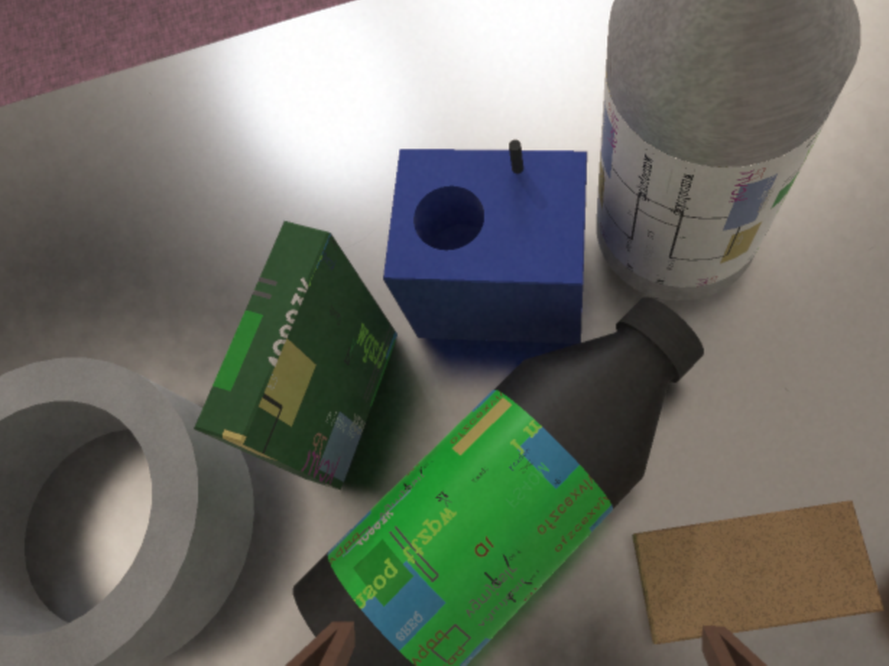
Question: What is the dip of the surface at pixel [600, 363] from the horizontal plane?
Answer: ~31 degrees

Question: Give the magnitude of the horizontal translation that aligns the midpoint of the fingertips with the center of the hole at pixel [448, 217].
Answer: ~132mm

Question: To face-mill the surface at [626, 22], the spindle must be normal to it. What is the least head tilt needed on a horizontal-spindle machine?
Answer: ~31 degrees

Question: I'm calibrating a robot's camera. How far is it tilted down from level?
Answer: ~69 degrees

